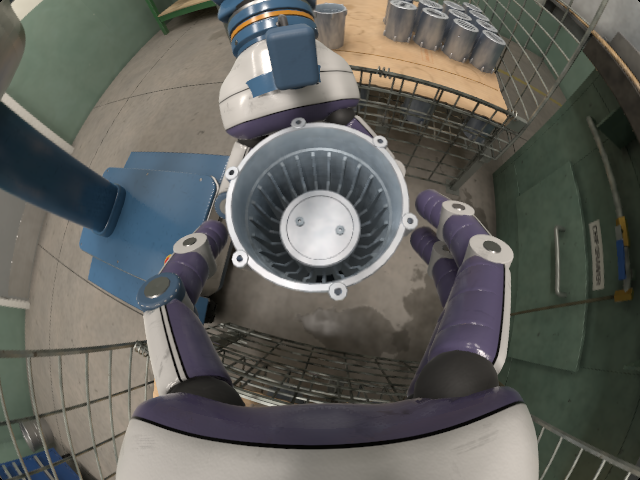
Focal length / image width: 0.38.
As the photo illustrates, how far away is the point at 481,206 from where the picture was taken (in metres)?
0.794

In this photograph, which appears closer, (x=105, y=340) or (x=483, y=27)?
(x=483, y=27)

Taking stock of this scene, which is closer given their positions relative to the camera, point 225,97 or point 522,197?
point 225,97

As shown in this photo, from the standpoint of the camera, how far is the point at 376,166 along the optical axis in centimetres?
12.2

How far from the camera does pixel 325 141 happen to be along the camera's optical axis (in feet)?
0.415

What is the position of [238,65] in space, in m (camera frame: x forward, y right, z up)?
(0.114, -0.050, 0.106)

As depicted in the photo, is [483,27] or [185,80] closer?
[483,27]

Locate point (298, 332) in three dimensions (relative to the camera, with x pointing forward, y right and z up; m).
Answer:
(0.721, -0.068, -0.293)

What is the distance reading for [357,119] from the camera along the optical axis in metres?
0.136

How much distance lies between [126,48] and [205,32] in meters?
0.906

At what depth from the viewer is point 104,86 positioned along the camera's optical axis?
1.181 meters

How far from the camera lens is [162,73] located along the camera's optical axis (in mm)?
1137

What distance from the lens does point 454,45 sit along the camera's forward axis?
1.474ft

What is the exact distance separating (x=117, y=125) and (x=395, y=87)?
1650mm

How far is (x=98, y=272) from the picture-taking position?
1.928ft

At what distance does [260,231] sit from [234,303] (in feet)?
2.260

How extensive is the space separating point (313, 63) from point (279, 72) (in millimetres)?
13

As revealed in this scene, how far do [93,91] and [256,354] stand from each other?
240.0 centimetres

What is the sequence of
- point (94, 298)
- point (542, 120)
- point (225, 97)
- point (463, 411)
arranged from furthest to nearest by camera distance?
1. point (542, 120)
2. point (94, 298)
3. point (225, 97)
4. point (463, 411)

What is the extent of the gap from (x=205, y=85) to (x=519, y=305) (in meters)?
1.709

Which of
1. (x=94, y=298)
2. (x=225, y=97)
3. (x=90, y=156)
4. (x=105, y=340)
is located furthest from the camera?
(x=90, y=156)

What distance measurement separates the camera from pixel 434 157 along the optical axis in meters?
0.853

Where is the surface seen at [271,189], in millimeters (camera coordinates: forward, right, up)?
(148, -31, 32)
